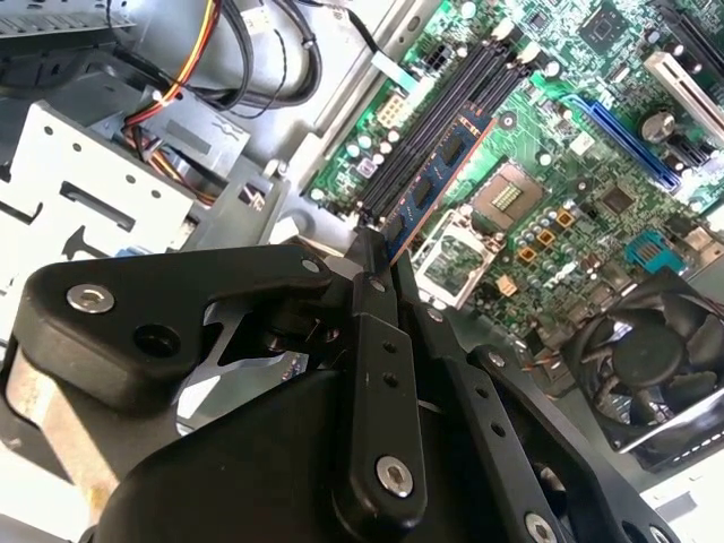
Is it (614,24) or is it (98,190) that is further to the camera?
(614,24)

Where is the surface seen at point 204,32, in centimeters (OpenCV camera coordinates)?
(-8.0, -12.2, 22.7)

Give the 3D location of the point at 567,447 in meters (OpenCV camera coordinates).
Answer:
(0.042, 0.036, 0.091)

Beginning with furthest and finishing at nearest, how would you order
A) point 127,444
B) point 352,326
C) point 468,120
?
point 468,120 > point 352,326 > point 127,444

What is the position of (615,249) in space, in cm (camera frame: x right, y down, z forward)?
(19.8, -1.6, 34.4)

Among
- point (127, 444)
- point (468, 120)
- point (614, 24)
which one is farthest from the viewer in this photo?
point (614, 24)

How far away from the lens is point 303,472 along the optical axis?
2.54 inches

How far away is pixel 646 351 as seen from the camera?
10.82 inches

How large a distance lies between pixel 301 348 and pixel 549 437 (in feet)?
0.193

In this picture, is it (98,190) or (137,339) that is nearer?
(137,339)

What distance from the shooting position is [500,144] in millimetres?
302

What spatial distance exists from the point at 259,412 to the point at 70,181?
0.478ft

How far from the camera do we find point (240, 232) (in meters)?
0.241

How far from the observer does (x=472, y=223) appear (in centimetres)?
33.2

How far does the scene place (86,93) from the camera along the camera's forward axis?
23.1cm

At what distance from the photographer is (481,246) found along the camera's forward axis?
0.337 meters

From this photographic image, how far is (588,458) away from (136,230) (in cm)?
17.1

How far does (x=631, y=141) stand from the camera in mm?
298

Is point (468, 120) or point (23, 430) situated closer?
point (23, 430)

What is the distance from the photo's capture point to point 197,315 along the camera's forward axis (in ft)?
0.256

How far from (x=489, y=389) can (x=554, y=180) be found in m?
0.264

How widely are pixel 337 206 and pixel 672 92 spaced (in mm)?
228

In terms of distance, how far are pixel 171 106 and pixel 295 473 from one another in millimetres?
243
